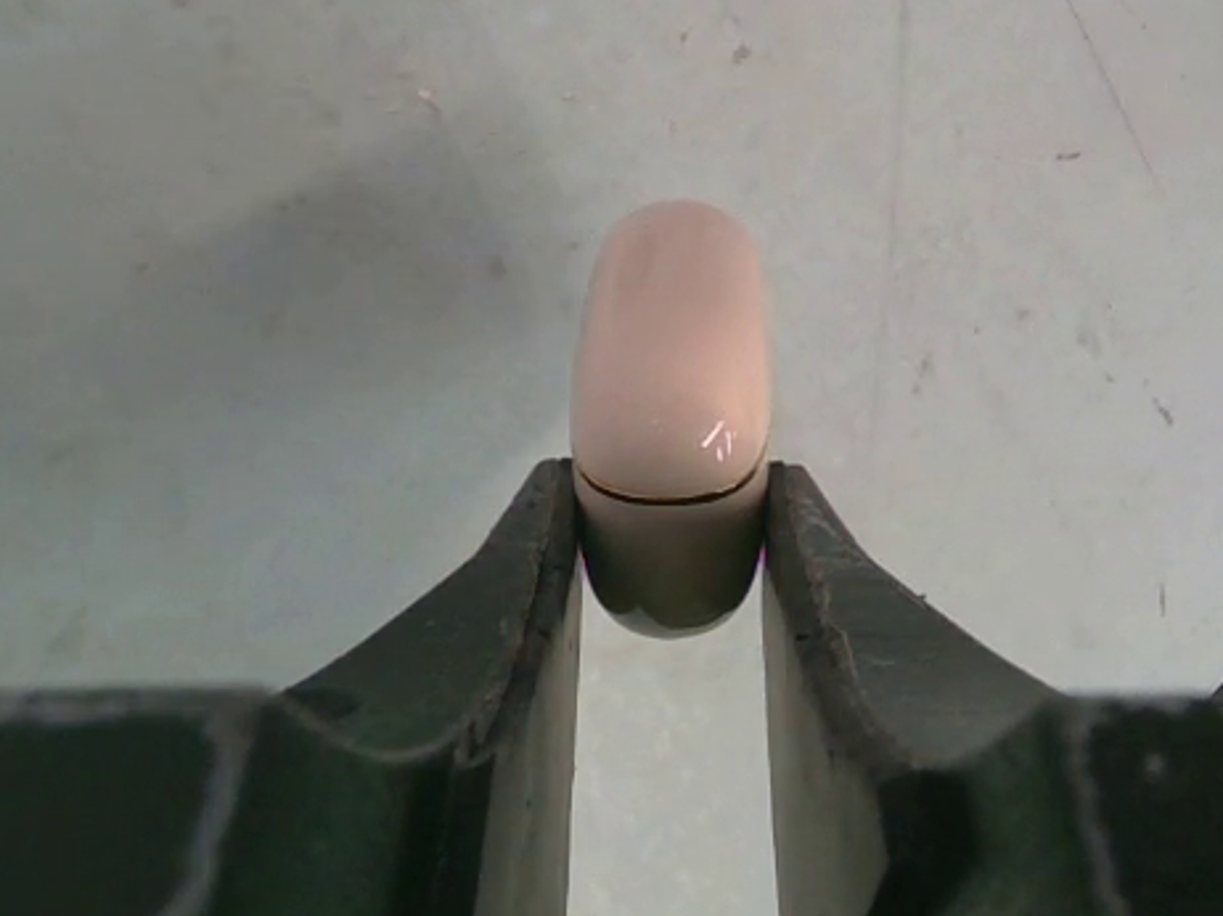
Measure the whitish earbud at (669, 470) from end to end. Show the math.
Real size ≈ 5.6 cm
Opposite edges: (669, 205), (669, 634)
Size in pixels = 634 - 205 = 429 px
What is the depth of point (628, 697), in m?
0.191
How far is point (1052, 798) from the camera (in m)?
0.041
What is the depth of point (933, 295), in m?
0.221
